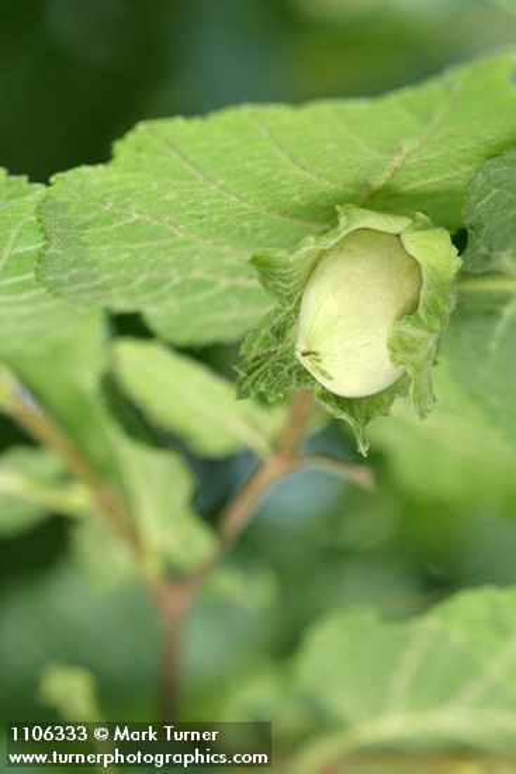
width of the green nut in husk at pixel column 355, row 314? Answer: 1.0 inches
